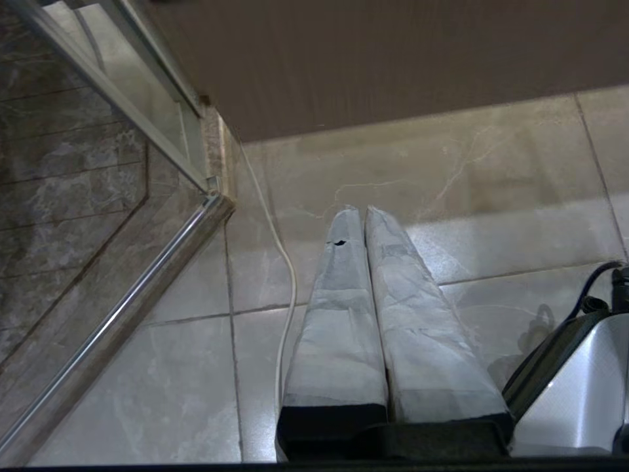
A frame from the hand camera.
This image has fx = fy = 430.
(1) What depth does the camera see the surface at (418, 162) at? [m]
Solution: 0.666 m.
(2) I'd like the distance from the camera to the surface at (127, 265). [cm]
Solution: 61.7 cm.
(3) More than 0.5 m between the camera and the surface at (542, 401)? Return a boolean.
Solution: False
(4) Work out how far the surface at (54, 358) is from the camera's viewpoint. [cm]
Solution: 58.8 cm.
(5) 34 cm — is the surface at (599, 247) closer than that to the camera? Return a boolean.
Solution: False
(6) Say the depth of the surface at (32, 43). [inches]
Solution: 26.7 in.
